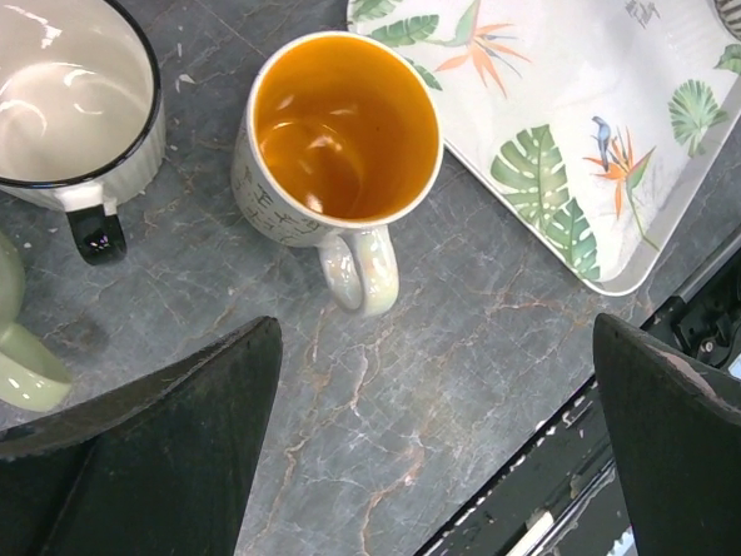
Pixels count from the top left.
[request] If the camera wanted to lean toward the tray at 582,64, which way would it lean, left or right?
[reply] Right.
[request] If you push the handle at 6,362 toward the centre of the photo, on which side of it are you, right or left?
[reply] Left.
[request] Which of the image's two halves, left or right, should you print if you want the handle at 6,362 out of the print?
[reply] Right.
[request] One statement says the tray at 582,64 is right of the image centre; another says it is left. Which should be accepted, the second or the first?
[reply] The first.
